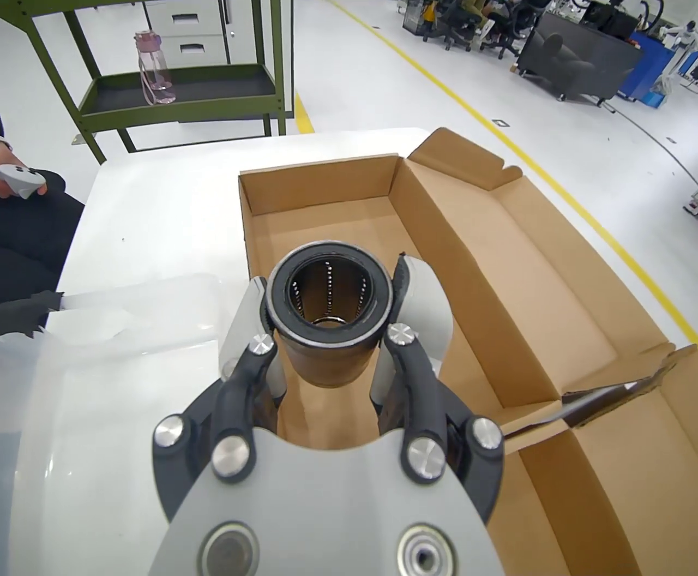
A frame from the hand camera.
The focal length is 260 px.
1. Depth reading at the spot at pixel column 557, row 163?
1573 mm
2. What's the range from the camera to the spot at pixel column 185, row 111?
808 mm
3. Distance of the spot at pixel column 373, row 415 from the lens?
230 mm
